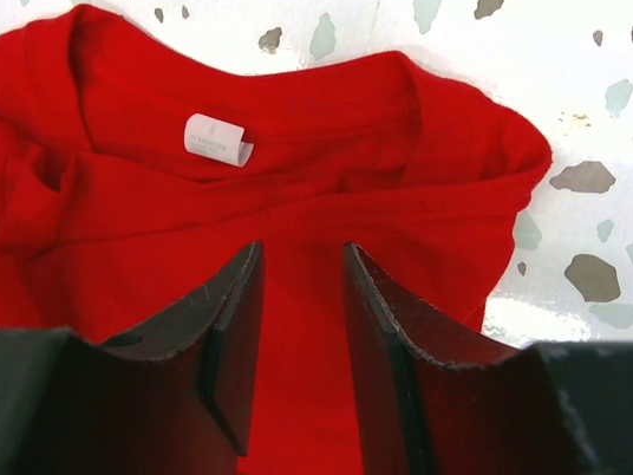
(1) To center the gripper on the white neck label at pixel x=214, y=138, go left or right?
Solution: Left.
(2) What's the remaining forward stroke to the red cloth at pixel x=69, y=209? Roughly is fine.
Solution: Approx. 4 cm.
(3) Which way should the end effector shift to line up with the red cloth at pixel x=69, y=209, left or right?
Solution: Left.
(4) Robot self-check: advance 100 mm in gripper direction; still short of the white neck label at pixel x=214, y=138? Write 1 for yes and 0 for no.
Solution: 0
